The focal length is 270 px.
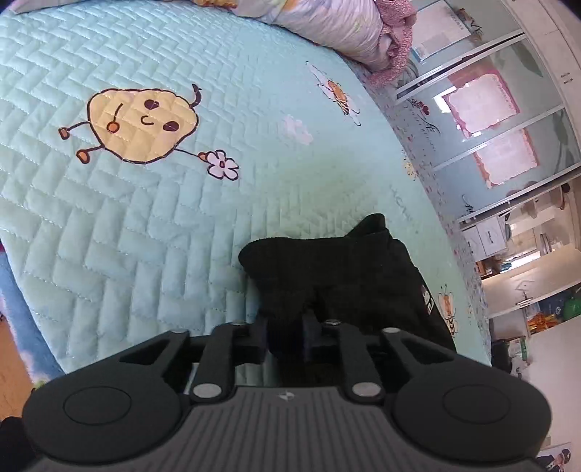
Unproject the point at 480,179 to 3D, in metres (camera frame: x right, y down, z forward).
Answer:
(1.799, -0.610, 1.951)

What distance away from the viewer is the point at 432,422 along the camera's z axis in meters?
0.04

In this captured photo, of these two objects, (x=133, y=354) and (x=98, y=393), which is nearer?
(x=98, y=393)

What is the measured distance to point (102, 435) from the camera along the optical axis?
0.119 feet

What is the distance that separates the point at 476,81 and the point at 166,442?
268.6 cm

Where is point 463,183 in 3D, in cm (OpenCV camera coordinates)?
(164.1, -57.8, 205.2)

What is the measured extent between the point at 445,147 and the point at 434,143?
108 mm

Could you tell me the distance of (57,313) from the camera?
0.09 m

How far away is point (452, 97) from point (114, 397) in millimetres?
2618

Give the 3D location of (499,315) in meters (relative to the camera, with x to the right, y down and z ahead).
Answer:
(2.311, 0.744, 2.155)

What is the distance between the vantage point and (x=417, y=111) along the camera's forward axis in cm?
196.1

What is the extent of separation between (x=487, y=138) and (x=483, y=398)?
2.62 meters

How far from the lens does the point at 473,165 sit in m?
1.93

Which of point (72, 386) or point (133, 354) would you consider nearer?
point (72, 386)

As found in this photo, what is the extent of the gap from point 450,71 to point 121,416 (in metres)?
2.66

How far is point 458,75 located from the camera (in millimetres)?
1616

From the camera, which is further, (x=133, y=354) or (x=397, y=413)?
(x=133, y=354)

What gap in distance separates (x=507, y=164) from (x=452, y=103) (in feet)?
2.48

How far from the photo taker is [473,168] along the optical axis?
6.366 ft

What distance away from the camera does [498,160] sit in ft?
5.83

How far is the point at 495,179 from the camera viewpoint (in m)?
1.87
